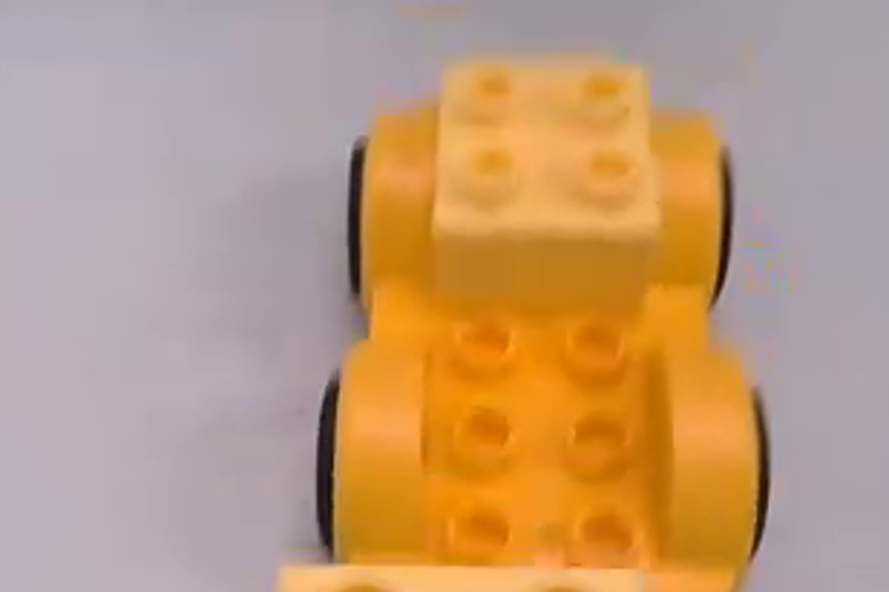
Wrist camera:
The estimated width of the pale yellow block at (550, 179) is 0.03m.
